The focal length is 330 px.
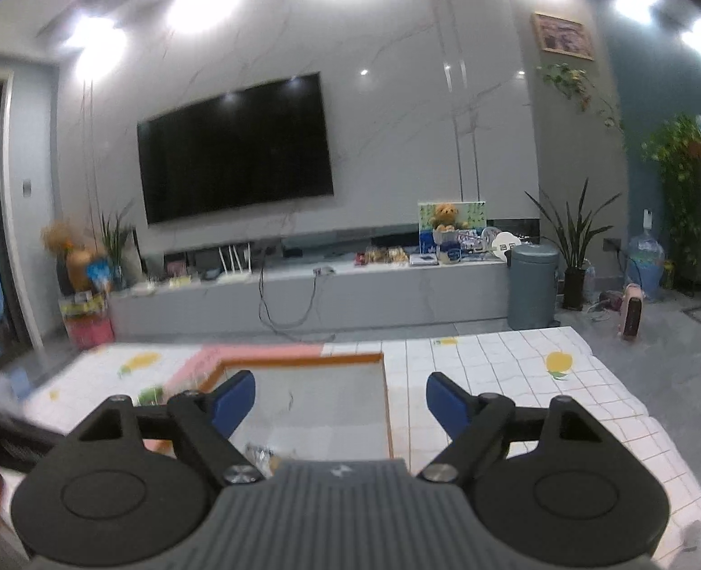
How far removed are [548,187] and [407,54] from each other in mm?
1087

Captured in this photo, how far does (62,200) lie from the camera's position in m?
1.955

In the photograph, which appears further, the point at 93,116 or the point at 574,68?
the point at 93,116

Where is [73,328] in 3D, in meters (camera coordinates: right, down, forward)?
(-1.902, 0.284, 1.748)

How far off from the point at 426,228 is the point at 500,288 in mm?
504

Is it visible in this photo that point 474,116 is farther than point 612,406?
Yes

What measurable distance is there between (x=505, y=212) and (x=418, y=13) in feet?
4.166

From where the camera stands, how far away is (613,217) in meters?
1.645

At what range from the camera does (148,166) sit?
173.2cm

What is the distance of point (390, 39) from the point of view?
151.7 centimetres

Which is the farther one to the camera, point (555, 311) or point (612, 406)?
point (555, 311)

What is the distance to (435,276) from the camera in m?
1.607

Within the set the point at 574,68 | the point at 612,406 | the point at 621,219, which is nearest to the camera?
the point at 612,406

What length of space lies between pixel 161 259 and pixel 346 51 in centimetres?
171.6

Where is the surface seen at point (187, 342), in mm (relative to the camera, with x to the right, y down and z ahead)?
(-929, 323, 1766)

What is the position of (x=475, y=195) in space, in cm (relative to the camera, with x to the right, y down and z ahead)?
(68.4, -49.0, 173.5)

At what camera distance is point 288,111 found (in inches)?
62.78

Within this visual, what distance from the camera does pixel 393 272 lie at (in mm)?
1621

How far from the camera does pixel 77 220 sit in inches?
78.33

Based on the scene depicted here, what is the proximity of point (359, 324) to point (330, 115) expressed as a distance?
112.1 cm

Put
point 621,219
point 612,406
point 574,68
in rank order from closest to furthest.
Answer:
point 612,406 < point 574,68 < point 621,219

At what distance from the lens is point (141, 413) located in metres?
0.077

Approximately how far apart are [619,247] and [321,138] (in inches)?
77.63
